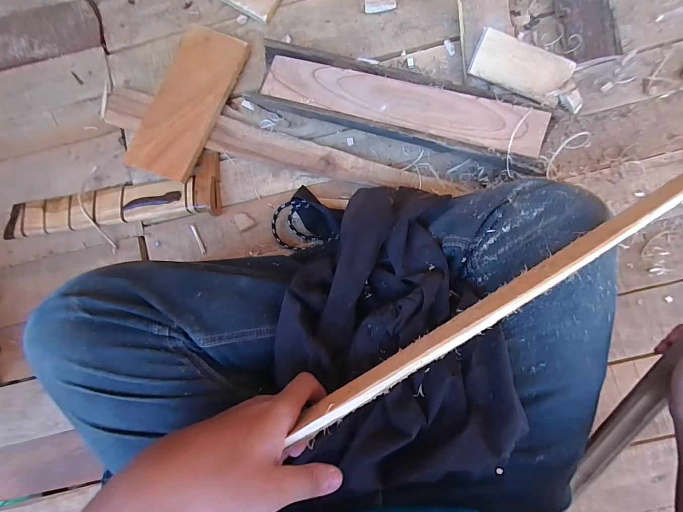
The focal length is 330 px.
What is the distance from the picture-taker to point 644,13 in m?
0.491

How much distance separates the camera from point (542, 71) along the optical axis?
473 millimetres

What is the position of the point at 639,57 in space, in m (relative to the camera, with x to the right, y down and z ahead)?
(0.447, -0.298, 0.493)

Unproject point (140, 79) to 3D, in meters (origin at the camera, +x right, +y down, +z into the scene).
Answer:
(-0.323, -0.283, 0.528)

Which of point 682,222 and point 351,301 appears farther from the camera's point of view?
point 682,222

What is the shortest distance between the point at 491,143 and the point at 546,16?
0.250 m

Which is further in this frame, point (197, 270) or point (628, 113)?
point (628, 113)

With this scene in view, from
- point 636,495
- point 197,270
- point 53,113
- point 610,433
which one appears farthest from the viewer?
point 53,113

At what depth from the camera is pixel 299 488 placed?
0.707 ft

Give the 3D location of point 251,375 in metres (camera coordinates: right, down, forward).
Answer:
(-0.086, 0.114, 0.313)

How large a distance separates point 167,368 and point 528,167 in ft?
1.577

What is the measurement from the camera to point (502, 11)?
1.582ft

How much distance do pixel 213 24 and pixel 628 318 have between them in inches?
30.39

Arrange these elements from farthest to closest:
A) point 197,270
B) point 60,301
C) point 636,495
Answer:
1. point 636,495
2. point 197,270
3. point 60,301

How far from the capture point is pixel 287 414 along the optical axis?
241 mm

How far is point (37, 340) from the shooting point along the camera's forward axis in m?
0.257

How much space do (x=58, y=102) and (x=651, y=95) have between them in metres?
0.919

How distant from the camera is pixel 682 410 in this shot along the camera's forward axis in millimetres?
293

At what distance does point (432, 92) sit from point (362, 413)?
0.404 m

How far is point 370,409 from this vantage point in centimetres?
28.3

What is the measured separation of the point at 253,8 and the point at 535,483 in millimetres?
710

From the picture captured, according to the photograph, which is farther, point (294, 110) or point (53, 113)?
point (53, 113)

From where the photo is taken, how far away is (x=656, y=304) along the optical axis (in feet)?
1.534
